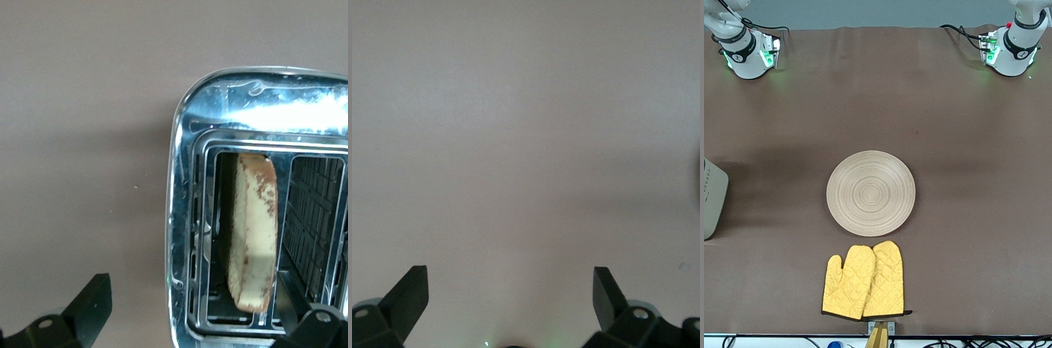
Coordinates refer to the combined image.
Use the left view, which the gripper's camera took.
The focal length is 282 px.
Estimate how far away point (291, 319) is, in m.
0.120
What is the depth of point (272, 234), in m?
0.158
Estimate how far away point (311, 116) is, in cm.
18.2
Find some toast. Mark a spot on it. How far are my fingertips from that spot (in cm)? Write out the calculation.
Where the fingertips would meet: at (194, 277), depth: about 16.4 cm
Toast: at (253, 233), depth: about 16.0 cm
Forward = object depth - fingertip depth = 16.0 - 16.4 = -0.4 cm
Right of the fingertips: about 3.4 cm
Down from the fingertips: about -2.7 cm
Straight-line distance = sqrt(forward^2 + right^2 + down^2) = sqrt((-0.4)^2 + 3.4^2 + (-2.7)^2) = 4.4 cm
